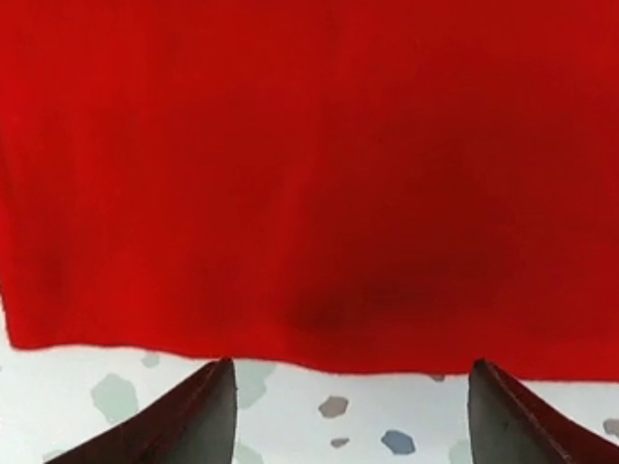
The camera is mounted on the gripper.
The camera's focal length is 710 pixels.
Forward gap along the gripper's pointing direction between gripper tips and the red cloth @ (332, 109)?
About 3.7 centimetres, forward only.
